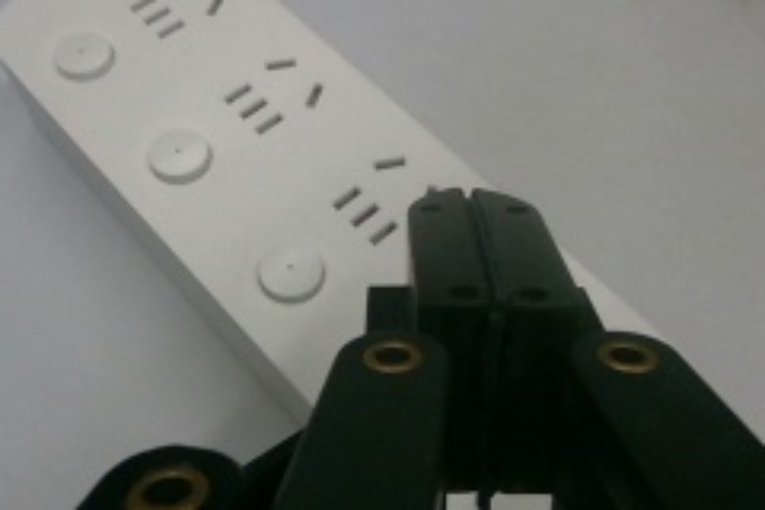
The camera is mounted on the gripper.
If this photo were printed as a transparency, would the power strip @ x=259, y=160 appear on the right or left when viewed face-up?
Answer: Left
Scanning the photo from top to bottom, which of the power strip @ x=259, y=160 or the round button @ x=291, y=266 would you reach first?
Answer: The power strip
If you counted objects on each side of the photo's vertical midline, which side's count, left or right, would include the power strip @ x=259, y=160?
Answer: Left
Looking from the bottom of the picture upward, is the power strip @ x=259, y=160 seen earlier than the round button @ x=291, y=266?
Answer: No
